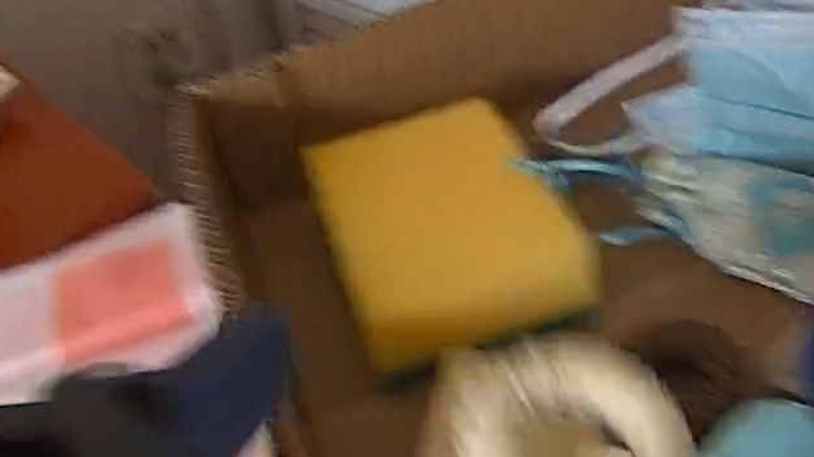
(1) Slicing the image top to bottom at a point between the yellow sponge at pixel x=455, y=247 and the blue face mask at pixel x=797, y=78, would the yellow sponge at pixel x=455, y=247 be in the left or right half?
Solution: left
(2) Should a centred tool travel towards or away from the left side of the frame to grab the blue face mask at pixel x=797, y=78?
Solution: away from
